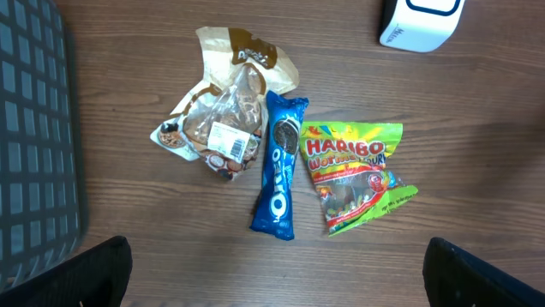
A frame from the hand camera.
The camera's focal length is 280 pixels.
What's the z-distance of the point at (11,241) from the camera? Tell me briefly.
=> Seen from the camera, the point at (11,241) lies at a depth of 23.0 cm.
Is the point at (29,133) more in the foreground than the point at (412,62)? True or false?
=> true
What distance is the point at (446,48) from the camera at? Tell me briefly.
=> Relative to the camera, the point at (446,48) sits at a depth of 43.4 cm.
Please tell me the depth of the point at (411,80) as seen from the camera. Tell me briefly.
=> The estimated depth of the point at (411,80) from the camera is 42.6 cm.
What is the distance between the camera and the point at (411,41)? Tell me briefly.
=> The camera is separated from the point at (411,41) by 40.3 cm.
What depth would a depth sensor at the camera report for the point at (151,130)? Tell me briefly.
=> The camera is separated from the point at (151,130) by 39.6 cm.
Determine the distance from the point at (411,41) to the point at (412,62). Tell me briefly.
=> As the crow flies, the point at (411,41) to the point at (412,62) is 3.6 cm.
